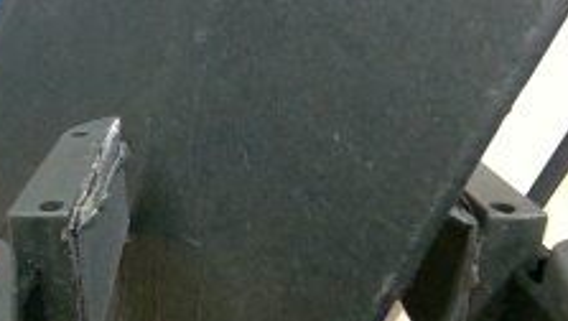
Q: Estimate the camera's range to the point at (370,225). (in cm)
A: approximately 8.2 cm
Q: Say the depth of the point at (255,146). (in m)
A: approximately 0.096 m
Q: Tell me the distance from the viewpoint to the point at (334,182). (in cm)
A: approximately 8.3 cm
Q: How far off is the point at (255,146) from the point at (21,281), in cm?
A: approximately 4.4 cm
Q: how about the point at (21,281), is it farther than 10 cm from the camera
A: no
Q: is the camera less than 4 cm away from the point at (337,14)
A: no
